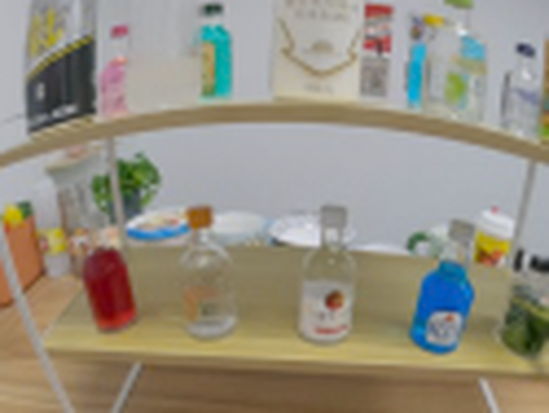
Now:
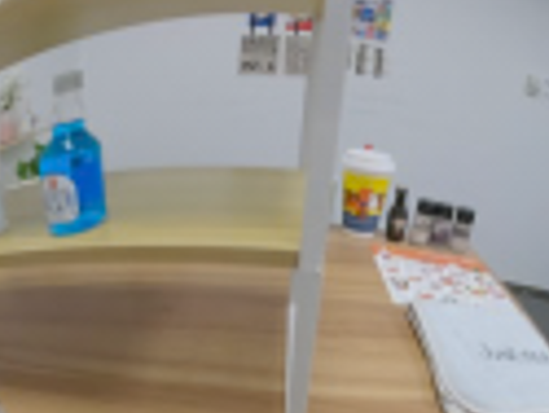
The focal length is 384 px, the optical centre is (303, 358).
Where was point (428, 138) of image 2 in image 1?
[485, 159]
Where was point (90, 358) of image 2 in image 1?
out of view
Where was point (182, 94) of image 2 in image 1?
hidden
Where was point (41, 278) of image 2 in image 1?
hidden
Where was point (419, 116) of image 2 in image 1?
hidden
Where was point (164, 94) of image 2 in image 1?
hidden
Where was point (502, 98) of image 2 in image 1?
out of view
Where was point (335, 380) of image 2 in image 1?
out of view
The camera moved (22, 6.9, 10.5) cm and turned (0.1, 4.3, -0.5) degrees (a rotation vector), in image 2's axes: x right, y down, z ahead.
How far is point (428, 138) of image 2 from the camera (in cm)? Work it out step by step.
In image 1: (485, 159)
Lens distortion: too large to triangulate
Depth ≈ 167.9 cm
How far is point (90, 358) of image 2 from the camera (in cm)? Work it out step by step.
In image 1: out of view, so can't triangulate
Depth ≈ 33.9 cm
